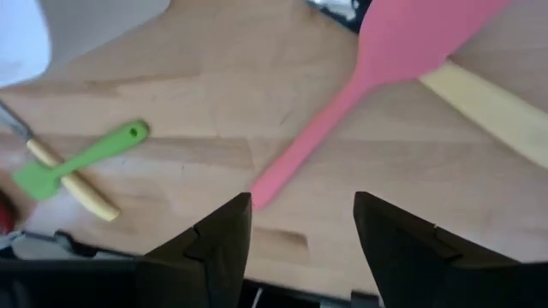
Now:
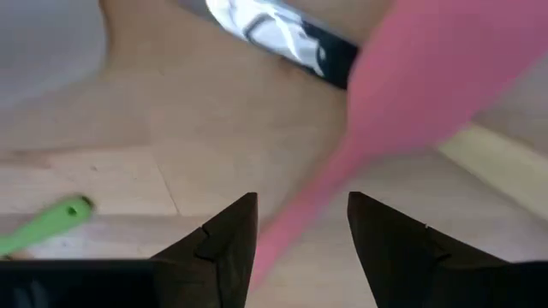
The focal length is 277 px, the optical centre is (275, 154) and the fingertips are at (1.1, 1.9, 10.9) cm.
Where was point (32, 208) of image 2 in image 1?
[100, 130]
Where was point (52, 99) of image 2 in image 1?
[127, 36]
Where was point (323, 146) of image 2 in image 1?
[338, 78]
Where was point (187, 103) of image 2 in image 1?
[233, 41]
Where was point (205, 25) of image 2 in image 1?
out of view
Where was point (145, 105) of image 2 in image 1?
[200, 42]
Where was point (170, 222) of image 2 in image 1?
[211, 144]
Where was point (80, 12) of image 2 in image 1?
out of view
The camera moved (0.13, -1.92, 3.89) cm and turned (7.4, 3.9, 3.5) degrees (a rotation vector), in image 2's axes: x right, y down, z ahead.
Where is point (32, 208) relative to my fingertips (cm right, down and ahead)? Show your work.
Match in image 1: (100, 130)
Lens distortion: small
Corrected for the turn = (100, 130) rotated by (-7.4, -3.9, -3.5) degrees = (72, 177)
Disparity in x = 72 - 32 = 40 px
Pixels from centre = 72 - 275 = -203 px
Depth = (focal length * move right - pixels from centre * move ahead) / disparity = (277 * 0.13 - (-203) * 3.89) / 40 = (36.01 - (-789.67)) / 40 = 825.68 / 40 = 20.6 cm
Right of the camera ~ -18.3 cm
Down from the camera ~ 4.0 cm
From the fingertips = (right, down, depth) - fingertips = (-18.3, 4.0, 20.6) - (1.1, 1.9, 10.9) = (-19.4, 2.1, 9.7) cm
Between the fingers? no
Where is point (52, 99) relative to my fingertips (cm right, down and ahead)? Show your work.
Match in image 1: (127, 36)
Lens distortion: small
Corrected for the turn = (127, 36) rotated by (-7.4, -3.9, -3.5) degrees = (103, 82)
Disparity in x = 103 - 52 = 51 px
Pixels from centre = 103 - 275 = -172 px
Depth = (focal length * move right - pixels from centre * move ahead) / disparity = (277 * 0.13 - (-172) * 3.89) / 51 = (36.01 - (-669.08)) / 51 = 705.09 / 51 = 13.8 cm
Right of the camera = (x - centre x) * depth / focal length = (52 - 275) * 13.8 / 277 = -11.1 cm
Down from the camera = (y - centre y) * depth / focal length = (99 - 154) * 13.8 / 277 = -2.7 cm
From the fingertips = (right, down, depth) - fingertips = (-11.1, -2.7, 13.8) - (1.1, 1.9, 10.9) = (-12.2, -4.6, 2.9) cm
Between the fingers? no
